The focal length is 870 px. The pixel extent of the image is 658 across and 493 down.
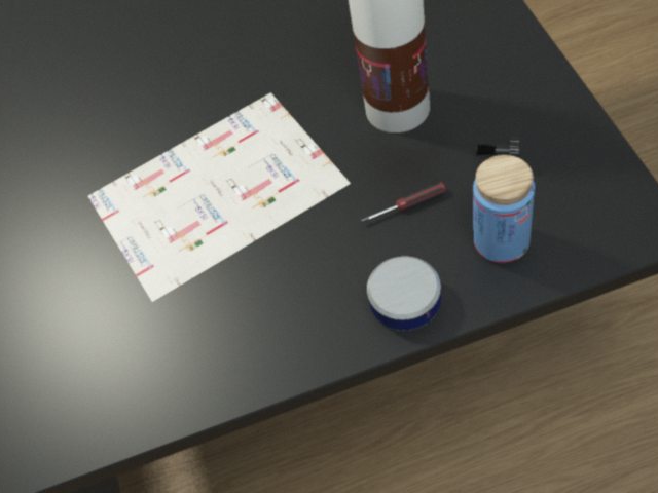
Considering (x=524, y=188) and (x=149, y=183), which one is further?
(x=149, y=183)

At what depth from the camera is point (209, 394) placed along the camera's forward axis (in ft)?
3.30

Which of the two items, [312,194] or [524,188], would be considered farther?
[312,194]

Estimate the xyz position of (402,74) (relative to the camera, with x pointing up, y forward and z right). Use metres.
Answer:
(0.216, 1.094, 0.092)

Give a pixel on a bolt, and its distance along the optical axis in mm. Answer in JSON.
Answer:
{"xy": [500, 149], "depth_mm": 1110}

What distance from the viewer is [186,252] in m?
1.12

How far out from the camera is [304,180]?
1.16 meters

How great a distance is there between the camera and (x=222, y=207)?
1.15 m

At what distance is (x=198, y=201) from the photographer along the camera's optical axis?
1165mm

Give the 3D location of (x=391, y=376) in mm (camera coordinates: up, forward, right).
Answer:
(-260, 1748, 124)

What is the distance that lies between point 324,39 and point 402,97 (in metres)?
0.23

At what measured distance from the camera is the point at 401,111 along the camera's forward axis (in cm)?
114.9

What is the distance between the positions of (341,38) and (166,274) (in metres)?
0.46

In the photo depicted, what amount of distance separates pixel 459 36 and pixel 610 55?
3.326 ft

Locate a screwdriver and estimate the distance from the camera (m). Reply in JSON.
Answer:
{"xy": [413, 199], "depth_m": 1.100}

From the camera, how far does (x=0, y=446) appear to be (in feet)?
3.30

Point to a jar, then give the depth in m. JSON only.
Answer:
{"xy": [503, 207], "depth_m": 0.954}

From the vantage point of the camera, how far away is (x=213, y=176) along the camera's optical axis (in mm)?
1186

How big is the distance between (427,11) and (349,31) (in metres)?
0.12

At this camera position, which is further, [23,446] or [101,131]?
[101,131]
